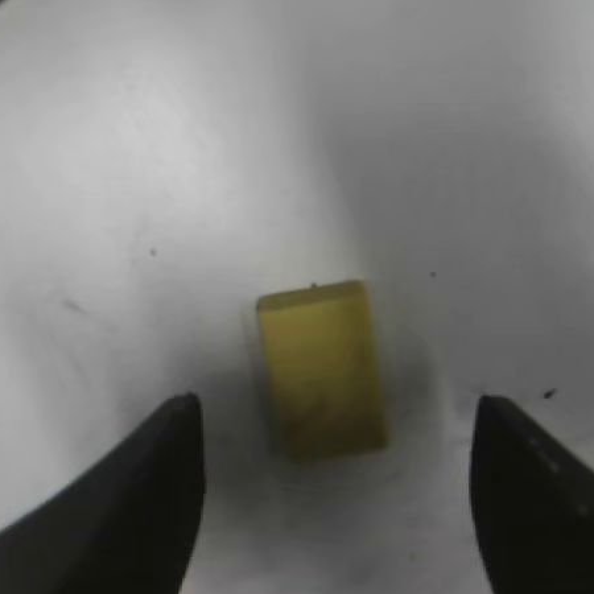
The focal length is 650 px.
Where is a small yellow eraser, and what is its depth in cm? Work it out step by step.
Pixel: (320, 367)
Endpoints: (311, 286), (333, 457)
Size in the image = √((333 - 311)² + (457 - 286)²) = 172 px
Real size ≈ 3.7 cm
Depth = focal length · real size / size in the image = 650 · 3.7 / 172 = 14.0 cm
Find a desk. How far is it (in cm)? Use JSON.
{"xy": [560, 174], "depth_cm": 13.9}
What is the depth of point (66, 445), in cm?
14.6
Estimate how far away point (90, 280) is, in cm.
13.9
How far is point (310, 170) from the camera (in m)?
0.136
